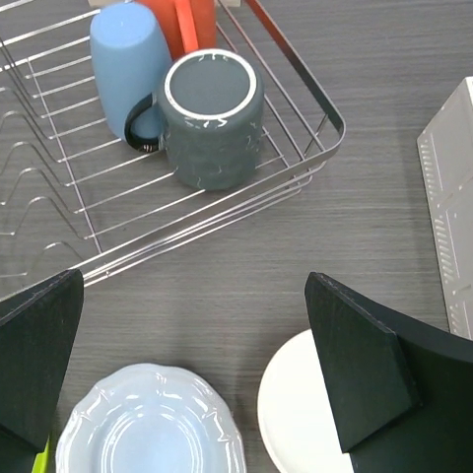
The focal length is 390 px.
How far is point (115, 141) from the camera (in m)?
0.420
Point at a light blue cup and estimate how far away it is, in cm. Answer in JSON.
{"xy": [131, 56], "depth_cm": 29.6}
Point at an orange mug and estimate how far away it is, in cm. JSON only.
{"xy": [185, 20], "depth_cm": 32.9}
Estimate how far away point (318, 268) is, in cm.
35.3
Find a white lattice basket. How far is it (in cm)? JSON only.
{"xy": [466, 143], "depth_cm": 30.5}
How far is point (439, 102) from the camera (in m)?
0.403
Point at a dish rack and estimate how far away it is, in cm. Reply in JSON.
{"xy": [24, 191], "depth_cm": 41.1}
